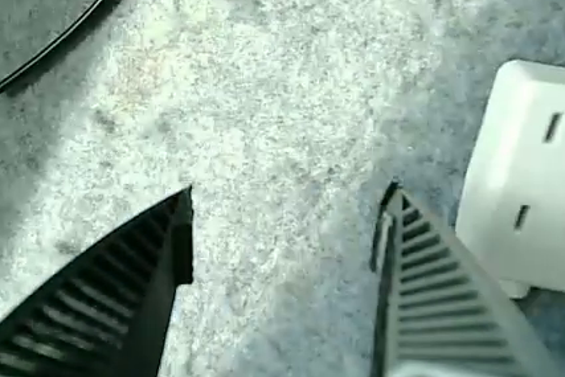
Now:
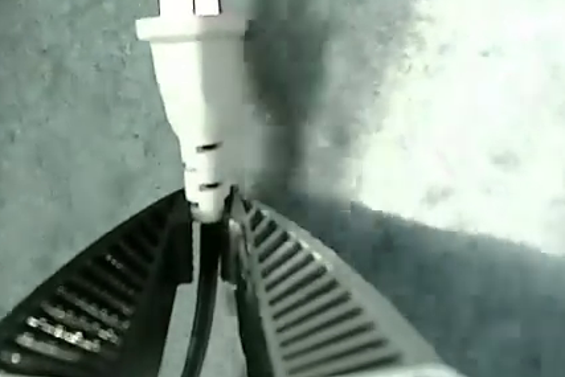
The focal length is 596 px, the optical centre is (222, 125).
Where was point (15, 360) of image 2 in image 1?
on the gripper
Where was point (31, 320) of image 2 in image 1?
on the gripper
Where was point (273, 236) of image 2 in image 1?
on the gripper
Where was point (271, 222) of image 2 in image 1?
on the gripper
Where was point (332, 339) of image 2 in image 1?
on the gripper
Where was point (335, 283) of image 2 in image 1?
on the gripper
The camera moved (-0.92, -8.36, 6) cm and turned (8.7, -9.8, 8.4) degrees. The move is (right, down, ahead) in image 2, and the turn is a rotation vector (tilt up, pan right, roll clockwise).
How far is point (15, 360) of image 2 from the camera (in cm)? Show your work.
In image 1: it moves with the camera, so can't triangulate
Depth by eye ≈ 8.2 cm
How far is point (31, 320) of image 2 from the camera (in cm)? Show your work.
In image 1: it moves with the camera, so can't triangulate
Depth by eye ≈ 9.0 cm
